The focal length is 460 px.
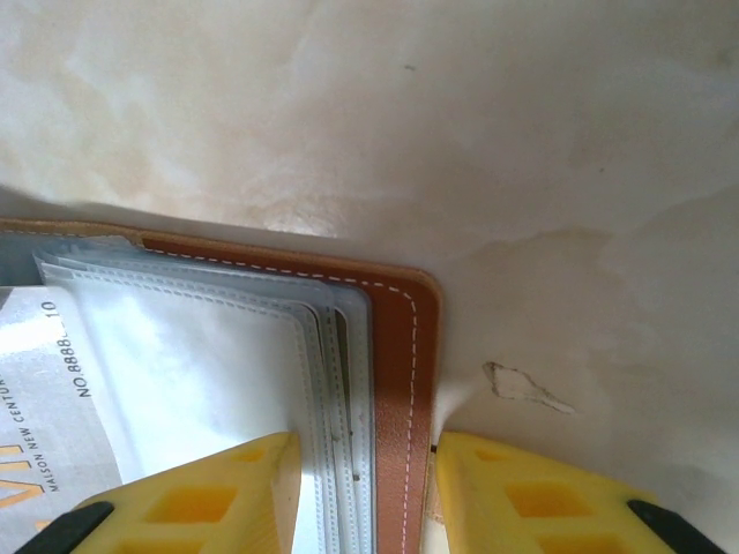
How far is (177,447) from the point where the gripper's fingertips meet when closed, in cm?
4.5

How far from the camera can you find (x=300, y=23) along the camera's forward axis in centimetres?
6.2

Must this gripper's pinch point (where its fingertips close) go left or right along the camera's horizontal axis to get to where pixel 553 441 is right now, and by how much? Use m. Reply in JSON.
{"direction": "right", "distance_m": 0.033}

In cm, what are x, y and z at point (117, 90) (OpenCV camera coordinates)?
(-4.3, -3.3, 7.7)

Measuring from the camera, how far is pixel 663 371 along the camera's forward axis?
69mm

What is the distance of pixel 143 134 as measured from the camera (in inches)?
3.12

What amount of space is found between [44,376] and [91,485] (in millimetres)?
37

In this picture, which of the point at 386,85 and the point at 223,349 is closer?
the point at 386,85

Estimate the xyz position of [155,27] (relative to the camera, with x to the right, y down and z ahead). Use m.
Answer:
(-0.033, -0.039, 0.069)

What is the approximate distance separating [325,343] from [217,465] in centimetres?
2.7

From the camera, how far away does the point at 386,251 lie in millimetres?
75

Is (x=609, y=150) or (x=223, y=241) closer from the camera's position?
(x=609, y=150)

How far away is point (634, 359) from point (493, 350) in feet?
0.070

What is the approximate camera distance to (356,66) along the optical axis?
0.205 feet

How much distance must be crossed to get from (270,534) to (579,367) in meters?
0.055

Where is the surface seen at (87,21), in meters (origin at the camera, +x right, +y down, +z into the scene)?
(-0.045, -0.042, 0.072)

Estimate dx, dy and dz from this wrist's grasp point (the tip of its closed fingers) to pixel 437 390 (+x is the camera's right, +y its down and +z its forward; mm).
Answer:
(12, -15, -8)

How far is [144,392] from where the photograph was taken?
3.74 inches

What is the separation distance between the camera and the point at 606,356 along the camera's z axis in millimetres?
71

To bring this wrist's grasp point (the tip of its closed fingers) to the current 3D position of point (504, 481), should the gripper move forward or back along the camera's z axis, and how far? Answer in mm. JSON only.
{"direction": "back", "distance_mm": 24}

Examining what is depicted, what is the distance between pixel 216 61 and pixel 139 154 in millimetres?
25

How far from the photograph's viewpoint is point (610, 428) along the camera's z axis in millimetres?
78

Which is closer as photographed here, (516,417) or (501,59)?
(501,59)

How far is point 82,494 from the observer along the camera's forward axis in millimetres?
118

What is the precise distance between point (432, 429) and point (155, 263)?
0.061 metres
